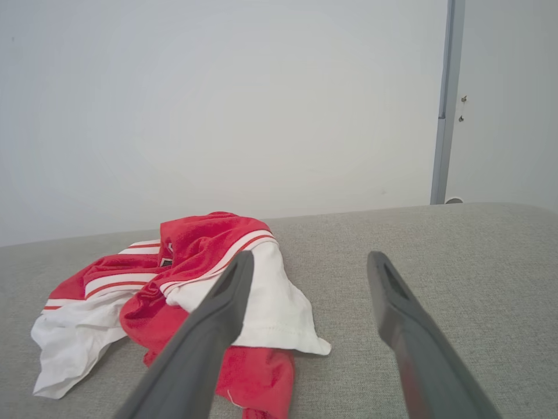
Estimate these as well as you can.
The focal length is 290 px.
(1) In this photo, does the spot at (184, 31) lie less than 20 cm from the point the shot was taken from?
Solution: No.
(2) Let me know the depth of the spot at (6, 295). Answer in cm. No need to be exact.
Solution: Somewhere near 39 cm.
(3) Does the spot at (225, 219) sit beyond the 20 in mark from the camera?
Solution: No.
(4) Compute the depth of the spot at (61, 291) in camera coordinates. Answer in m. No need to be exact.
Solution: Around 0.29 m.
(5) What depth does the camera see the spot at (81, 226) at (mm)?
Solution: Around 666 mm.
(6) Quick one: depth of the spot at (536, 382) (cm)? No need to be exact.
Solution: It's 17 cm away.
